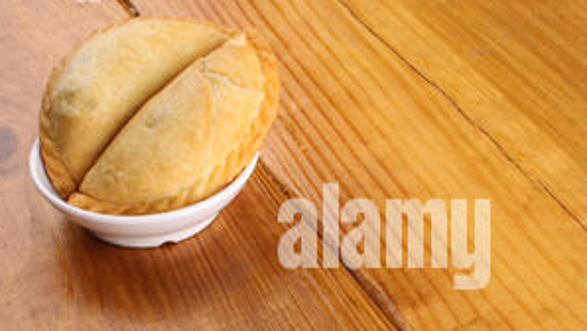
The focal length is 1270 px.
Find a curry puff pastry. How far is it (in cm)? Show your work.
Pixel: (156, 115)
Edges: (44, 158), (274, 67)
Span in pixels = √((274 − 44)² + (158 − 67)²) = 247 px
True span ≈ 11.5 cm
Distance from the camera = focal length × true span ÷ span in pixels = 1270 × 11.5 ÷ 247 = 59.1 cm
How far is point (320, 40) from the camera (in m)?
0.741
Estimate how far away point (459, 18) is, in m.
0.759
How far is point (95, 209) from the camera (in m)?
0.583
